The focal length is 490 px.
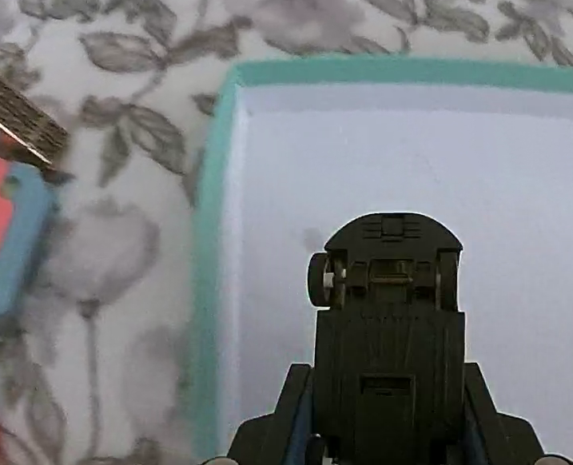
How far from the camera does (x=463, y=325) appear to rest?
0.098 meters

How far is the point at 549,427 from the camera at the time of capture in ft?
0.471

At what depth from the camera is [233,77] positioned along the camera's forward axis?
179mm

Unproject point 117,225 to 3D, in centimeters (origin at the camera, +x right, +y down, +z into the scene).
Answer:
(-7.0, -0.3, 19.4)

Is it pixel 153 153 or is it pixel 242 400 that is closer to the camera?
pixel 242 400

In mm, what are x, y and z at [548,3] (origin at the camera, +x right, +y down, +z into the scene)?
(144, -135, 231)

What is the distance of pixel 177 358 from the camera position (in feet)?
0.558

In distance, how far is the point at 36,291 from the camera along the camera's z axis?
186 millimetres

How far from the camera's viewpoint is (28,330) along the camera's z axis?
180mm

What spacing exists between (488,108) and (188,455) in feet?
0.598

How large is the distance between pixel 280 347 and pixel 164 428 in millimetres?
51

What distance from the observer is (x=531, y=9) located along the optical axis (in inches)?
9.00

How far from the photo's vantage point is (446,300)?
0.103m

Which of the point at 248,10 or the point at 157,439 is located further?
the point at 248,10

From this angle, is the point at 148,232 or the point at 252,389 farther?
the point at 148,232

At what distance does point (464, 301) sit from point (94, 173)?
6.37 inches

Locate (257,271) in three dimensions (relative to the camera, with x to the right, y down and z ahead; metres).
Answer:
(-0.010, 0.014, 0.177)

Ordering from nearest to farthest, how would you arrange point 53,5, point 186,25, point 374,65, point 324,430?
point 324,430
point 374,65
point 186,25
point 53,5

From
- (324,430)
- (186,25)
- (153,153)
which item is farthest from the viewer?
(186,25)

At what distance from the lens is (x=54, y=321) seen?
0.180 m

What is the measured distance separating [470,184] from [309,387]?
0.119 meters

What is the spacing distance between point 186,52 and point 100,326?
0.441 feet

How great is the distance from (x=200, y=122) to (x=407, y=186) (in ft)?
0.307
